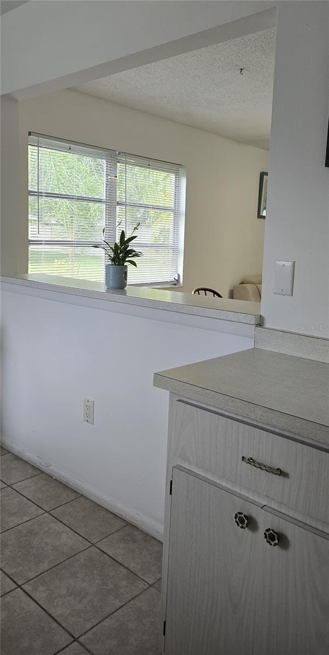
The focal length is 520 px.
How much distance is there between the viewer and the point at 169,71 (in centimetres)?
359

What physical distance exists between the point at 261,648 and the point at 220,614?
4.7 inches

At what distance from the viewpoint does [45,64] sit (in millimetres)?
2516

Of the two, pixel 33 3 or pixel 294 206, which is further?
pixel 33 3

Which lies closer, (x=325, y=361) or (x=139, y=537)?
(x=325, y=361)

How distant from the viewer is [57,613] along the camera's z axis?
5.64 ft

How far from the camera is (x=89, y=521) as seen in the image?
2262 mm

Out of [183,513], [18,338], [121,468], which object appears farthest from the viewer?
[18,338]

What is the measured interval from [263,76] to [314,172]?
2460 millimetres

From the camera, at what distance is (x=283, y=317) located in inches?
66.7

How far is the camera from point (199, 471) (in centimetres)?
131

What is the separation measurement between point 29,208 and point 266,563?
3.45 metres

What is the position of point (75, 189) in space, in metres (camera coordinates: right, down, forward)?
(-0.75, -1.15, 4.38)

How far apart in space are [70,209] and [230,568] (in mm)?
3628

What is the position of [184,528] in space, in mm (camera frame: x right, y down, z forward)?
(52, 516, 1351)

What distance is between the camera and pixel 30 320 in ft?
9.07

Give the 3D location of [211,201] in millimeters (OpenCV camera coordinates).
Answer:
(518, -1390, 5797)

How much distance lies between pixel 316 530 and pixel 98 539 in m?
1.29

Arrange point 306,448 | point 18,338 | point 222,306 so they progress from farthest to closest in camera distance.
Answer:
point 18,338 > point 222,306 > point 306,448

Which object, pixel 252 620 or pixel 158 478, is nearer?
pixel 252 620

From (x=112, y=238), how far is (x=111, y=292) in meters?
2.69

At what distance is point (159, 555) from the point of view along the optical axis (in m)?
2.04

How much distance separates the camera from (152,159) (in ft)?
16.4
